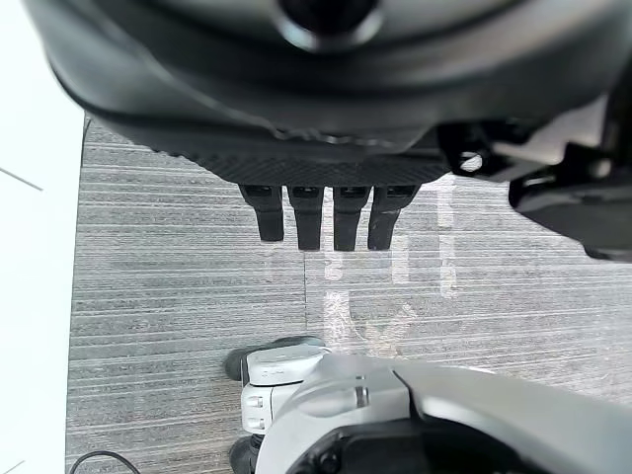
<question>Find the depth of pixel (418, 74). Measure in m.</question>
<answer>0.043</answer>
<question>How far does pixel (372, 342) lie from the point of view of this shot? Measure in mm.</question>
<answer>645</answer>
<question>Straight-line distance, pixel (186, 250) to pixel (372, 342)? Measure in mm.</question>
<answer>427</answer>
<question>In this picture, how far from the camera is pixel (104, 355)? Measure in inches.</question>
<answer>20.2</answer>
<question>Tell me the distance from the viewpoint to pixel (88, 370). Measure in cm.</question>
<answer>50.6</answer>
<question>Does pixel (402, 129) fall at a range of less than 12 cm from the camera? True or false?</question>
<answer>True</answer>
